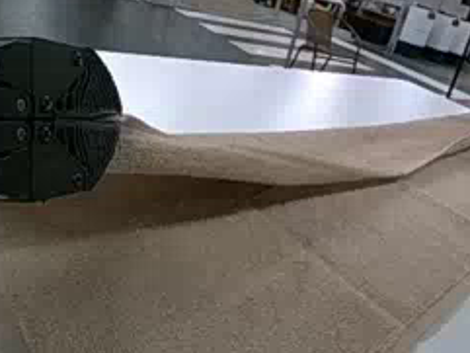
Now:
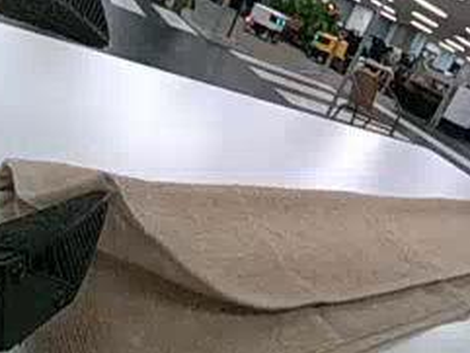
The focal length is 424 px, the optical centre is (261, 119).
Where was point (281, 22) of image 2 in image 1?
out of view
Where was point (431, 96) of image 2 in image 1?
[385, 21]
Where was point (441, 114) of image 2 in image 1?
[397, 37]
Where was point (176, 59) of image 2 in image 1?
[121, 30]
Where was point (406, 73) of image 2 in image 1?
[357, 2]
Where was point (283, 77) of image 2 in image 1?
[237, 27]
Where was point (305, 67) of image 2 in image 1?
[256, 13]
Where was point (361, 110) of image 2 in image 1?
[321, 48]
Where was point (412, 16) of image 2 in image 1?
out of view
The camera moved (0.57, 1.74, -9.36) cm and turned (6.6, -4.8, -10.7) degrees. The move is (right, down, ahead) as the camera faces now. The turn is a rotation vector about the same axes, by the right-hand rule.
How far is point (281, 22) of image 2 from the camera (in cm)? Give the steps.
Same point in image 1: out of view, so can't triangulate
Depth ≈ 697.4 cm
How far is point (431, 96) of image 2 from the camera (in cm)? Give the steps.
Same point in image 1: (385, 21)
Lens distortion: small
With the camera's turn undone = (385, 21) rotated by (-6.6, 4.8, 10.7) degrees = (434, 97)
Parallax in x = 434 − 431 = 3 px, too small to triangulate
Depth ≈ 704.2 cm
